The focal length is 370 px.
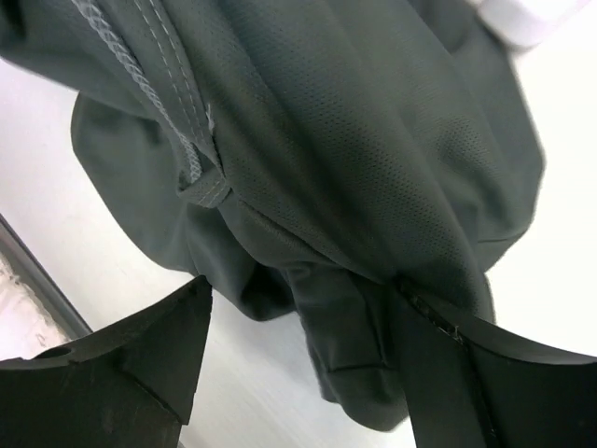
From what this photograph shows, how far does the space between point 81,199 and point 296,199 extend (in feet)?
0.70

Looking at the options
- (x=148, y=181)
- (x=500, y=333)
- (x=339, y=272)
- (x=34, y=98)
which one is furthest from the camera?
(x=34, y=98)

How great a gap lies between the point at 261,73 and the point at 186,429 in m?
0.24

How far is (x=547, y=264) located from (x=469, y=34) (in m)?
0.12

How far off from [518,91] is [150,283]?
24.1 centimetres

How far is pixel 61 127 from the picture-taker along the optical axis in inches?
10.29

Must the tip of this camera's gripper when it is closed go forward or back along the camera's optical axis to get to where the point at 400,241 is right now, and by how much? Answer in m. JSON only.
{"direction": "back", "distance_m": 0.030}

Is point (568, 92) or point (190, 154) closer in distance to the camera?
point (190, 154)

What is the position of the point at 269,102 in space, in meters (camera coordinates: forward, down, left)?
(0.105, -0.036, 0.010)

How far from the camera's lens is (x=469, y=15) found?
166mm

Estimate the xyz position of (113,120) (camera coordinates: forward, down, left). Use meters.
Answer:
(0.222, -0.064, 0.116)

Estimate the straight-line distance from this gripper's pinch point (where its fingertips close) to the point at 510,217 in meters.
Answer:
0.10

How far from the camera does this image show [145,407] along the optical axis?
0.09m

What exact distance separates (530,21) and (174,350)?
0.19m

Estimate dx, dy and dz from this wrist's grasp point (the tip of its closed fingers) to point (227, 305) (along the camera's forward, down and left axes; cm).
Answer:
(8.4, 2.7, 4.6)

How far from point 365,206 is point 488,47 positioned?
114mm

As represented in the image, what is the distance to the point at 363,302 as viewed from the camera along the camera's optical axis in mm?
137

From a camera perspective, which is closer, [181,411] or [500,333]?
[500,333]

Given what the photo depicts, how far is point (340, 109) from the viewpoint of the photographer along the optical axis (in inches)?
4.06

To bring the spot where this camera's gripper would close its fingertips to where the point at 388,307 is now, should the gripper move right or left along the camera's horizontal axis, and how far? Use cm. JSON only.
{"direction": "right", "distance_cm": 3.4}

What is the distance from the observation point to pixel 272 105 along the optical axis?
105 millimetres

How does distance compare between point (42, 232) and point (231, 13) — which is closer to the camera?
point (231, 13)

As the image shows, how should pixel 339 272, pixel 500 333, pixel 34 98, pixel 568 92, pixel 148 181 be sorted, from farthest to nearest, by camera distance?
1. pixel 34 98
2. pixel 148 181
3. pixel 568 92
4. pixel 339 272
5. pixel 500 333

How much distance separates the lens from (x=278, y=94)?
0.341 feet

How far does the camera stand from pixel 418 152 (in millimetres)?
116

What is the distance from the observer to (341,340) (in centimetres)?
13.9

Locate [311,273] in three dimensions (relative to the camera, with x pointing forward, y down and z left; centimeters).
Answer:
(13.8, 1.8, -0.3)
